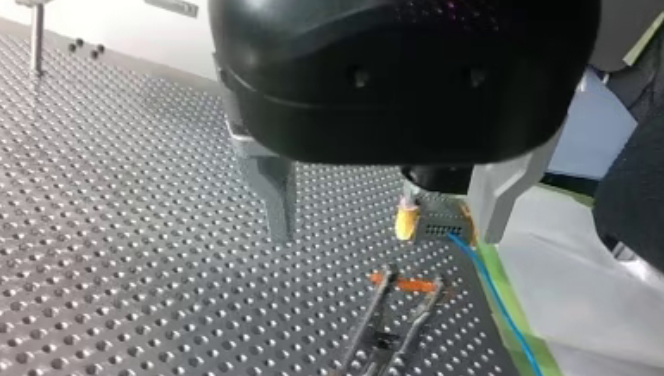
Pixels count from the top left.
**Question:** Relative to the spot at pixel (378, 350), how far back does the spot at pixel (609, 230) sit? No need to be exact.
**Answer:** 62 cm.

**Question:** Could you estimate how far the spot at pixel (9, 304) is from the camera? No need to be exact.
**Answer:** 35 cm.

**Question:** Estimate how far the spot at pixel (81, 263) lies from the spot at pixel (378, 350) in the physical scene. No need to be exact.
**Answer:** 27 cm.

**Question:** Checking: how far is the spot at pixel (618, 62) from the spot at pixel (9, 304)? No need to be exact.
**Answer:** 132 cm.

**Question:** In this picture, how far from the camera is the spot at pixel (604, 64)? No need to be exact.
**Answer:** 125 cm.

